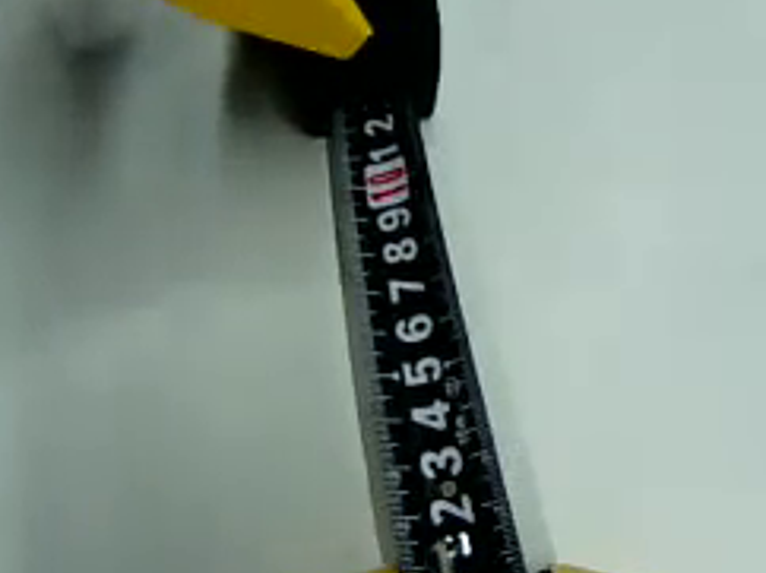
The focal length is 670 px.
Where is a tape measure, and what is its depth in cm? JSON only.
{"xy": [438, 473], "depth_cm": 12.4}
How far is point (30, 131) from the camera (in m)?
0.195
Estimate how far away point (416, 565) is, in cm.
11.3
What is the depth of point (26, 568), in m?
0.124
